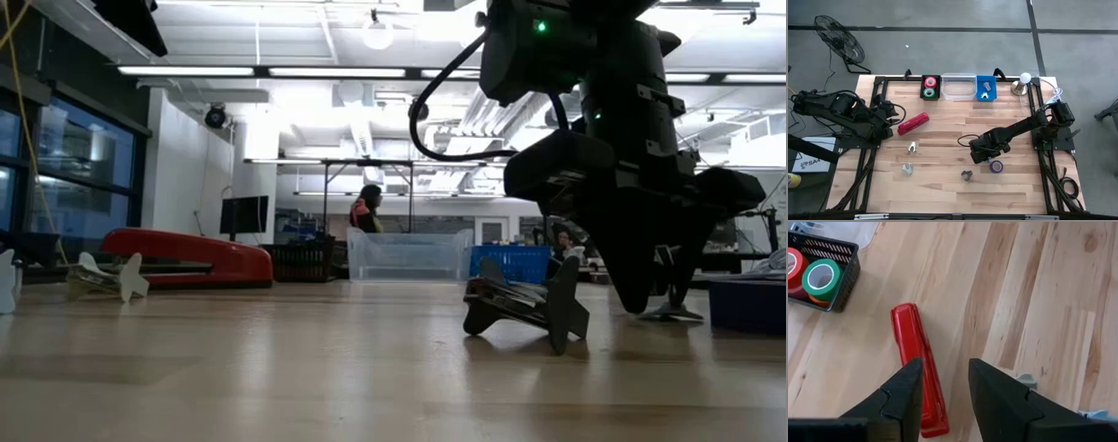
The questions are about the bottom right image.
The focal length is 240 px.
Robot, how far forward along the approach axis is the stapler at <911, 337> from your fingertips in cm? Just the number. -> 19.9
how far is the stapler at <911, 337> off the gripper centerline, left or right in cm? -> left by 2.5
